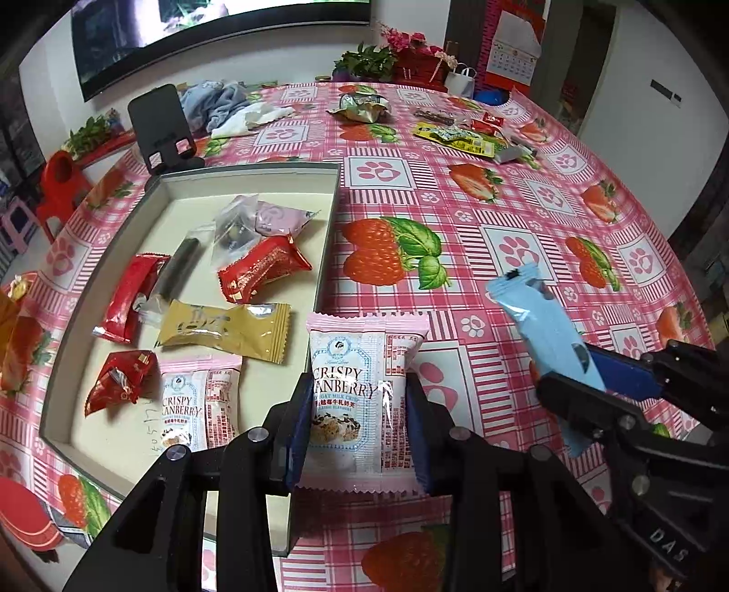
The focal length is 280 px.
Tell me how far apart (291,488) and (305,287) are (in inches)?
5.77

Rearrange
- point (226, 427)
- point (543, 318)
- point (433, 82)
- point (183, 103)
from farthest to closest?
1. point (433, 82)
2. point (183, 103)
3. point (226, 427)
4. point (543, 318)

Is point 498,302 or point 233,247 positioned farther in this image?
point 233,247

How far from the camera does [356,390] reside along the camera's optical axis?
0.106 m

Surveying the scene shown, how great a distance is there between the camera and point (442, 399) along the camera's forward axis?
6.42 inches

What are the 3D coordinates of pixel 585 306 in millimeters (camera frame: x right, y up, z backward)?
(224, 5, -209)

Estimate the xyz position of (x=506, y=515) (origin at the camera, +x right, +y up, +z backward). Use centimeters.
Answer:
(9.3, -12.8, -12.1)

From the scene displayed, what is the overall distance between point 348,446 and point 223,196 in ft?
0.888

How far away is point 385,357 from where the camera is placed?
110 millimetres

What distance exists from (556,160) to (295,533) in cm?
63.0

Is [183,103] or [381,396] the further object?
[183,103]

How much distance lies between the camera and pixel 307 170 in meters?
0.239

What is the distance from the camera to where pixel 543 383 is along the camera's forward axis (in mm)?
98

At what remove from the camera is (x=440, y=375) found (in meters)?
0.172

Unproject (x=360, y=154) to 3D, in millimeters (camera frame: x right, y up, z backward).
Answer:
(3, 193, -307)

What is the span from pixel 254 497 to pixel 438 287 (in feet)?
0.616

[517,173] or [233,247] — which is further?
[517,173]

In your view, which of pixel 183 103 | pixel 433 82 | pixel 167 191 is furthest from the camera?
pixel 433 82

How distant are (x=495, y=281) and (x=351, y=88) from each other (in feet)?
1.988

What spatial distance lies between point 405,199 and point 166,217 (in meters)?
0.257

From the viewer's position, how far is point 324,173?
0.239m

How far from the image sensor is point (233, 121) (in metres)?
0.329

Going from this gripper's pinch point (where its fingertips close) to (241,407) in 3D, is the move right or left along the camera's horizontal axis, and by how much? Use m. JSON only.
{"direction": "left", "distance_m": 0.069}

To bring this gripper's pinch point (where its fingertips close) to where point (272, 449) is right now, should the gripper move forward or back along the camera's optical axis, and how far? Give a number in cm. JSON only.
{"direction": "back", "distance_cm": 5.6}

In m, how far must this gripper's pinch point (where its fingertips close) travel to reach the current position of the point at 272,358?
0.059

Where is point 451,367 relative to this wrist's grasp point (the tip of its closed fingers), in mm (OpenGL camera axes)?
(62, -2, -44)

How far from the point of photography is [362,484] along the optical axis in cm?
9.9
